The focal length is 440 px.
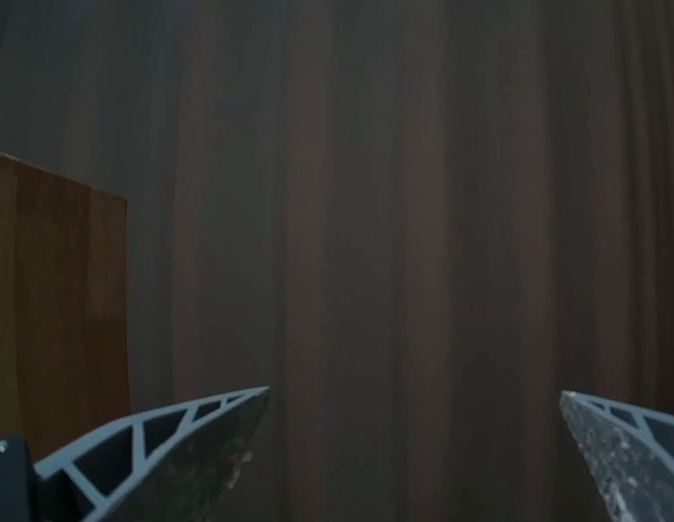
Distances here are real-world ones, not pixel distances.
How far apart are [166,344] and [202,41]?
63.2 cm

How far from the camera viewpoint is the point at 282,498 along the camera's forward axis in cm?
81.8

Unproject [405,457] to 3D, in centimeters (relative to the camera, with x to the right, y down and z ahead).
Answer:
(12.4, 37.9, 80.1)

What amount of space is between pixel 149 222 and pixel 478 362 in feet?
2.346

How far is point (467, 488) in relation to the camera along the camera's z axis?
0.786 meters

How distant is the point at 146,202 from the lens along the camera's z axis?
0.916m

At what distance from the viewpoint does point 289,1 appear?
0.916 meters

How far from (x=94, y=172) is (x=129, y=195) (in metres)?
0.095

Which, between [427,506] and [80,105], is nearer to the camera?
[427,506]

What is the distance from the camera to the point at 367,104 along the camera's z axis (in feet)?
2.851

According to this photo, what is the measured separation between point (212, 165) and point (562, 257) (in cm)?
72.9

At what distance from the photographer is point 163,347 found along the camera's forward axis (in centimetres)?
88.0

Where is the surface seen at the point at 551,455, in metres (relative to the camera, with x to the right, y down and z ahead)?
(0.415, 0.389, 0.769)

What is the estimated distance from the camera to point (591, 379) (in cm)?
77.8

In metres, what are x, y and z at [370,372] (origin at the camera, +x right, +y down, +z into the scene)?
(0.059, 0.214, 0.824)

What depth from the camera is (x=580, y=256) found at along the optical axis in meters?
0.804

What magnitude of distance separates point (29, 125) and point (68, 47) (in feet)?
0.641

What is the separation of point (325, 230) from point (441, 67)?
0.412 m

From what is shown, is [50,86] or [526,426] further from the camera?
[50,86]

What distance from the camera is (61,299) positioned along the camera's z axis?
0.280 m
